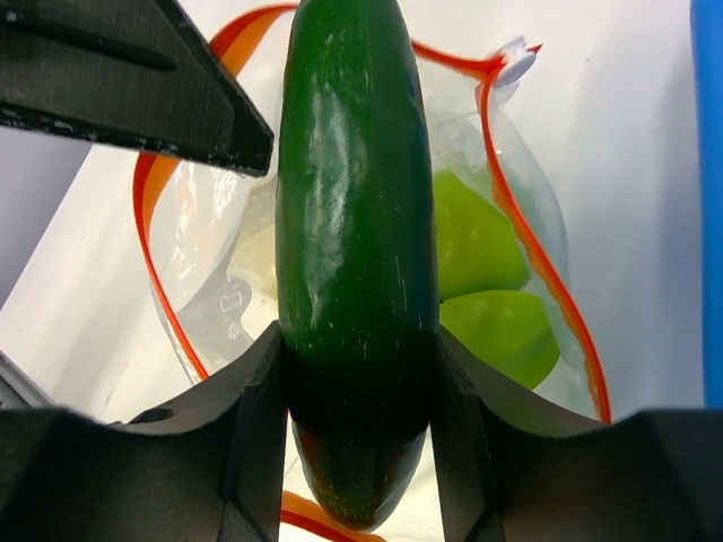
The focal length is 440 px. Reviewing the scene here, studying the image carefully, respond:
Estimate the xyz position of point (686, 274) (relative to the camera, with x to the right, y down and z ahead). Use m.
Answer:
(0.196, -0.001, 0.267)

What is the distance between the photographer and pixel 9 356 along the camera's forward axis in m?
0.551

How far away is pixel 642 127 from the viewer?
307 mm

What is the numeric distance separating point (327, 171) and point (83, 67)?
0.228 feet

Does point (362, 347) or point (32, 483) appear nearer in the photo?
point (32, 483)

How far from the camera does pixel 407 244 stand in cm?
10.7

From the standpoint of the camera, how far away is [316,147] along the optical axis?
0.103 meters

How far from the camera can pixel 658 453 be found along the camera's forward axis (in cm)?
3.6

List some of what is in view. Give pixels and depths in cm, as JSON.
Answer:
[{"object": "dark green vegetable", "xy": [356, 227], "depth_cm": 10.3}]

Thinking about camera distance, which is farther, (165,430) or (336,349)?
(336,349)

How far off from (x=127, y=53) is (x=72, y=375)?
486 mm

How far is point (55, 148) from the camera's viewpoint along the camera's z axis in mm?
624

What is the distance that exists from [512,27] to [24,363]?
649mm

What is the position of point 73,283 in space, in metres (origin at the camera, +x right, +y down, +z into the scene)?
(-0.359, 0.010, 0.539)

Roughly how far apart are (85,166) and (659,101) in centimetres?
67.7

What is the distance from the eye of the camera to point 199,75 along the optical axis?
0.394ft

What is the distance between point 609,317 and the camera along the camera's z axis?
0.278m

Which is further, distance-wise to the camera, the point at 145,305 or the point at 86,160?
the point at 86,160
